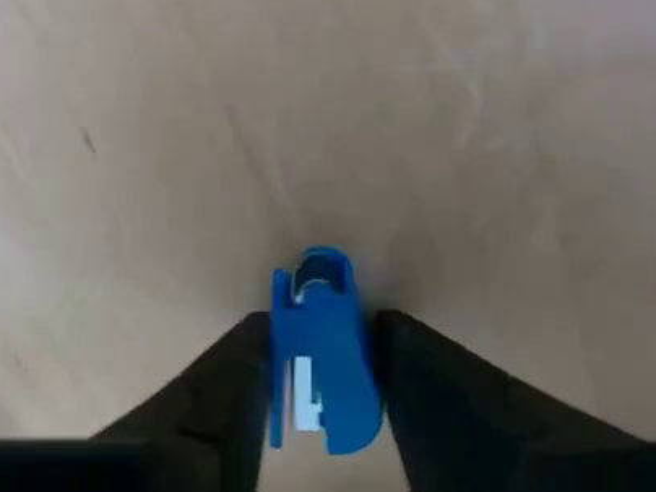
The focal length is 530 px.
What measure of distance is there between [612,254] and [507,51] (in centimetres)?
4.1

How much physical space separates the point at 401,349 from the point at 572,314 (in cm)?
3.6

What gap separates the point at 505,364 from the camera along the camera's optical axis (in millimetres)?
111

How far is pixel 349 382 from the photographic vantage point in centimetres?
9.5

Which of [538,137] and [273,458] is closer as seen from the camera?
[538,137]

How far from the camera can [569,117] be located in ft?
0.290

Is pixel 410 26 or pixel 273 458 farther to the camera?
pixel 273 458

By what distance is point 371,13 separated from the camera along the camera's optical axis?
0.083 meters

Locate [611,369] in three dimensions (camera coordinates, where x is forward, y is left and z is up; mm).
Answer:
(109, -55, -24)

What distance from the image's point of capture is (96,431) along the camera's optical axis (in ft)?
0.434

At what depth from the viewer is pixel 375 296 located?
107 mm

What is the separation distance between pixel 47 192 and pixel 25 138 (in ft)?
0.037

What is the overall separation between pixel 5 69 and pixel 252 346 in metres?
0.069

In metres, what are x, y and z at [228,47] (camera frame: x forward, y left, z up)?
(0.087, 0.017, 0.033)

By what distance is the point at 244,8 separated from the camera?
8.4 centimetres

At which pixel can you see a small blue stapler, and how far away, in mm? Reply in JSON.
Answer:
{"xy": [317, 358], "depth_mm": 93}

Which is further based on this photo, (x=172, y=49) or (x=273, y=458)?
(x=273, y=458)

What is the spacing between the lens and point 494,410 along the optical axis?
67 millimetres
